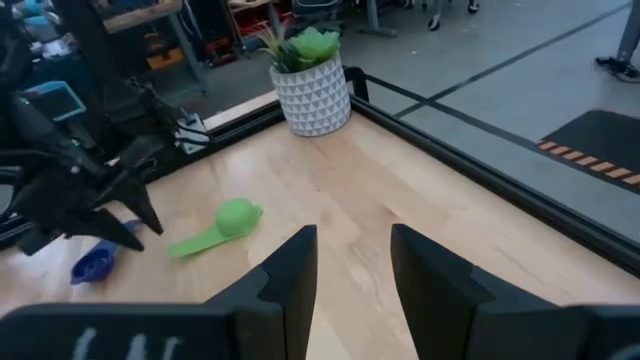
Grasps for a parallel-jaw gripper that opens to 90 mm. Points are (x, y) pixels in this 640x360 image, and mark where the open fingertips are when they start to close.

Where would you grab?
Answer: [[212, 230], [264, 218]]

